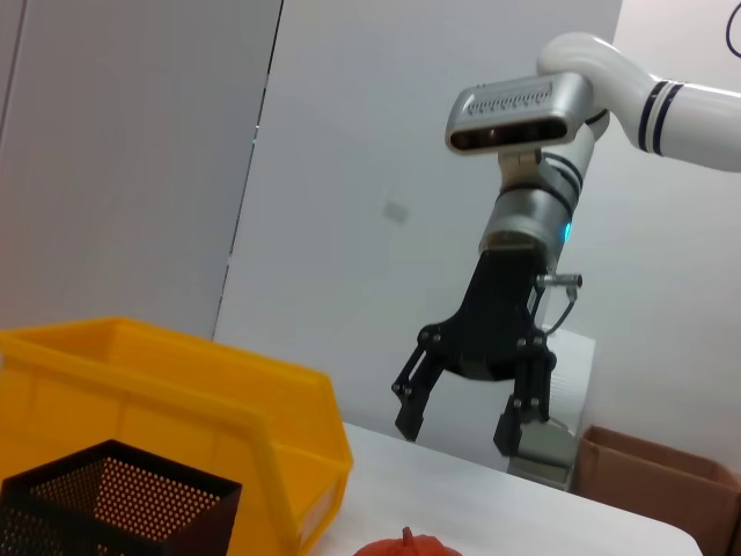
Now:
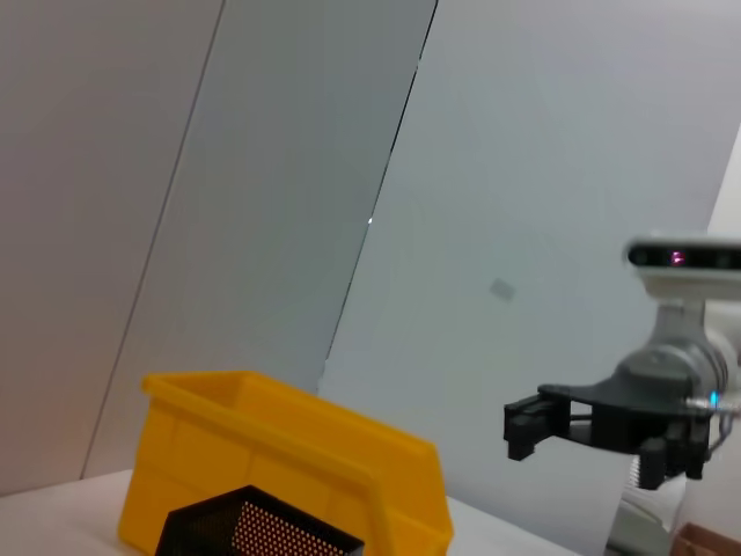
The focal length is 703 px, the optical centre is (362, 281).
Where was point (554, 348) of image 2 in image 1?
[449, 268]
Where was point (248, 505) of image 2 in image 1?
[111, 461]
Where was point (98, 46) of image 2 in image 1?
out of view
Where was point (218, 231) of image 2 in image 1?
[71, 167]
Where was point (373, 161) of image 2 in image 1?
[249, 85]
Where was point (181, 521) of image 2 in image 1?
[18, 488]
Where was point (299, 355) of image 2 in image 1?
[188, 298]
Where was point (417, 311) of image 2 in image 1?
[310, 242]
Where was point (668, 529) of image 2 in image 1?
[574, 434]
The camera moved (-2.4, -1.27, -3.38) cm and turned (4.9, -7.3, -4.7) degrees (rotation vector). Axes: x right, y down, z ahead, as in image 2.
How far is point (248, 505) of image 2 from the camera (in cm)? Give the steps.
Match in image 1: (111, 461)
Lens distortion: small
Without the rotation = (111, 461) rotated by (-4.9, 7.3, 4.7) degrees = (187, 501)
Shift in x = 187 - 248 = -61 px
Pixels from centre = 187 - 362 = -175 px
Depth = (focal length * move right - pixels from centre * move ahead) / shift = (703 * (-2.4) - (-175) * (-3.38)) / (-61) = (-1687.2 - 591.5) / (-61) = -2278.7 / (-61) = 37.4 cm
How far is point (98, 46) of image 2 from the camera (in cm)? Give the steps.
Match in image 1: out of view, so can't triangulate
Estimated depth: about 49.0 cm
